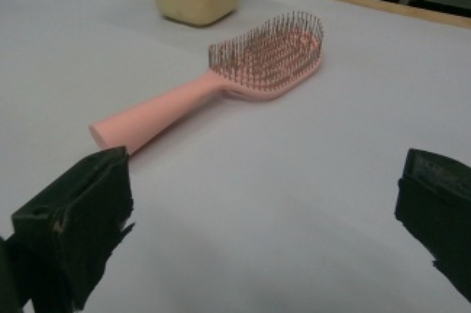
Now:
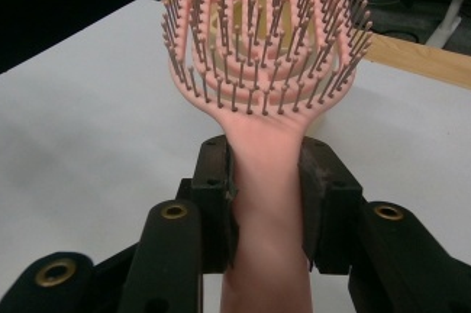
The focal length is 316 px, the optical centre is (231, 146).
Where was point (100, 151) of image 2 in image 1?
[59, 23]
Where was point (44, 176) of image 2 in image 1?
[10, 34]
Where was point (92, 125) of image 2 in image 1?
[54, 12]
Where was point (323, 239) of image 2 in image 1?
on the gripper
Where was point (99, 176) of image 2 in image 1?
[56, 34]
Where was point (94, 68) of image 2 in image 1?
out of view
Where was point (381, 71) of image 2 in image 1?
out of view
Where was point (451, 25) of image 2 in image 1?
hidden
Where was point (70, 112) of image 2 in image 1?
[37, 6]
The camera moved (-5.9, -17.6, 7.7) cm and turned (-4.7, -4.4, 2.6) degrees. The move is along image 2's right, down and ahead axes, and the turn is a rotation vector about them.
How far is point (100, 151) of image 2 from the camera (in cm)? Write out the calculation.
Match in image 1: (59, 23)
Lens distortion: small
Corrected for the turn = (59, 23) rotated by (4.7, 4.4, -2.6) degrees = (78, 5)
Parallax in y = 5 − 151 = -146 px
Pixels from centre = 5 − 146 = -141 px
Depth = (focal length × move down − pixels from centre × move ahead) / parallax = (316 × (-17.6) − (-141) × 7.7) / (-146) = (-5561.6 − (-1085.7)) / (-146) = -4475.9 / (-146) = 30.7 cm
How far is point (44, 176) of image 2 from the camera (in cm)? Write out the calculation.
Match in image 1: (10, 34)
Lens distortion: small
Corrected for the turn = (10, 34) rotated by (4.7, 4.4, -2.6) degrees = (33, 20)
Parallax in y = 20 − 176 = -156 px
Pixels from centre = 20 − 146 = -126 px
Depth = (focal length × move down − pixels from centre × move ahead) / parallax = (316 × (-17.6) − (-126) × 7.7) / (-156) = (-5561.6 − (-970.2)) / (-156) = -4591.4 / (-156) = 29.4 cm
